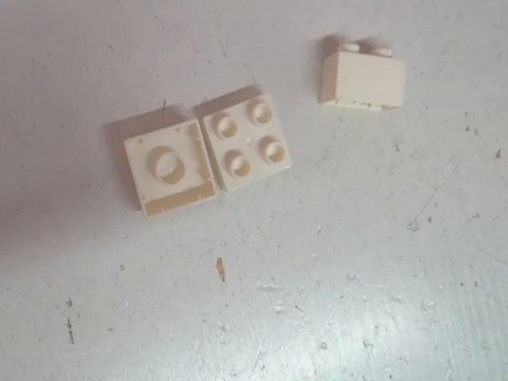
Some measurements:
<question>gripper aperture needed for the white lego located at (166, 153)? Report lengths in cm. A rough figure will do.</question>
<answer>The physical width of the white lego located at (166, 153) comes out to 3 cm.</answer>
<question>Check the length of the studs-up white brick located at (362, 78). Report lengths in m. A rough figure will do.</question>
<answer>In the real world, the longest dimension of the studs-up white brick located at (362, 78) is about 0.04 m.</answer>
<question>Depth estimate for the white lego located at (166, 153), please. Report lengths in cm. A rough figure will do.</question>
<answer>Relative to the camera, the white lego located at (166, 153) sits at a depth of 19 cm.</answer>
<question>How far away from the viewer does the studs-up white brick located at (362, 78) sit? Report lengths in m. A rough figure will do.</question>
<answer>The z-distance from the camera to the studs-up white brick located at (362, 78) is 0.20 m.</answer>
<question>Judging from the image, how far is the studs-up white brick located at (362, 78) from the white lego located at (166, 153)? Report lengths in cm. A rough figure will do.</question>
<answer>The studs-up white brick located at (362, 78) and the white lego located at (166, 153) are 9 cm apart.</answer>
